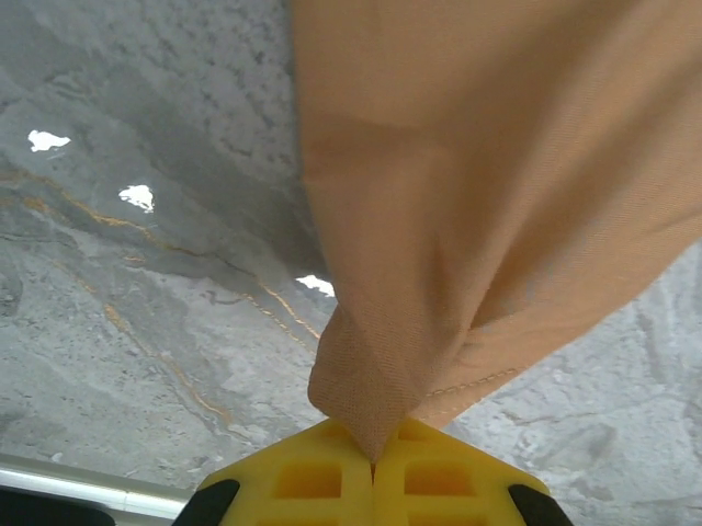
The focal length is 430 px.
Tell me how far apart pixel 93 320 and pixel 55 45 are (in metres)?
0.063

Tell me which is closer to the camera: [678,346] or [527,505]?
[527,505]

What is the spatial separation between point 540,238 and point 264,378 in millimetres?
92

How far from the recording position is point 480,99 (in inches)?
4.28

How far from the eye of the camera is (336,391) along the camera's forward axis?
81mm

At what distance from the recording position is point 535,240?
0.127 meters

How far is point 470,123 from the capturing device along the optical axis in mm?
111

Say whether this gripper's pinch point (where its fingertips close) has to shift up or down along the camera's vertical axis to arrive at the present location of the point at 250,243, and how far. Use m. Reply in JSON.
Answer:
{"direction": "up", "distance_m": 0.040}

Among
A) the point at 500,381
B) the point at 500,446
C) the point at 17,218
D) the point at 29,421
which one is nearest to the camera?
the point at 17,218

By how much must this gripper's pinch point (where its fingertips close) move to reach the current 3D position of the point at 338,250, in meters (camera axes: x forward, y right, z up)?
(0.016, -0.006, 0.038)

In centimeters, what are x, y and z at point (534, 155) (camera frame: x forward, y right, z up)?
(11.5, 4.8, 2.9)

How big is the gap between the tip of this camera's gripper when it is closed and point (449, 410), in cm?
6.6

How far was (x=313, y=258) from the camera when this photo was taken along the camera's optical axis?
114 mm

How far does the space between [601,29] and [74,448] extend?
0.185 m

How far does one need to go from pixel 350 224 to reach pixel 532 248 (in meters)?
0.057

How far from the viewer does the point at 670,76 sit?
0.379ft

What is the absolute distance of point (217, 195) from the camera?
3.98 inches

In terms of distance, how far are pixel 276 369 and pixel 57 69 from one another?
3.56 inches

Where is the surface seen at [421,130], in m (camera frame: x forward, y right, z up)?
(0.108, 0.016, 0.033)

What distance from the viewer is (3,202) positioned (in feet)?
0.300

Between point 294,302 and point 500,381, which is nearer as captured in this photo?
point 294,302

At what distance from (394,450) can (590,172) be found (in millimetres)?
99

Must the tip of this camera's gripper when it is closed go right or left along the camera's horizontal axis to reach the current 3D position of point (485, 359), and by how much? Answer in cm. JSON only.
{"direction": "right", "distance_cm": 4.1}

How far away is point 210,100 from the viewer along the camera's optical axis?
9.1 centimetres

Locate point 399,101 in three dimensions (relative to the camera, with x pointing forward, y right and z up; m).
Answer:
(0.103, 0.010, 0.039)

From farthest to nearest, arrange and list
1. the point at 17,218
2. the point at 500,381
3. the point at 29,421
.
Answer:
the point at 500,381 → the point at 29,421 → the point at 17,218

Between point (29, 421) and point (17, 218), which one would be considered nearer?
point (17, 218)
